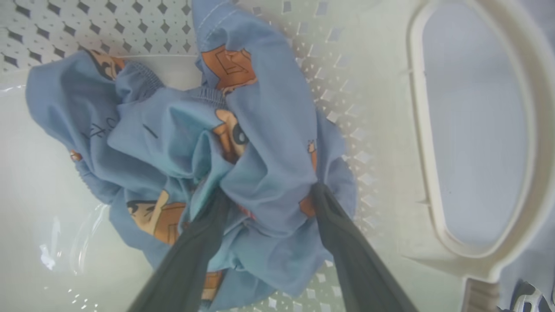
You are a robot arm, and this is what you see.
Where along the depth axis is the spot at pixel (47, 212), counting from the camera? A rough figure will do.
0.16 m
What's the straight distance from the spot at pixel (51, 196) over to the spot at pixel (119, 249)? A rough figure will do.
0.07 m
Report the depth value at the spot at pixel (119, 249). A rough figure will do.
0.17 m
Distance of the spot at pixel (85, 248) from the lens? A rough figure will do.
0.16 m
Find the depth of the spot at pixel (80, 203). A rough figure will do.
0.16 m
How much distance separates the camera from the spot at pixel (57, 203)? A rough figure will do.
0.16 m
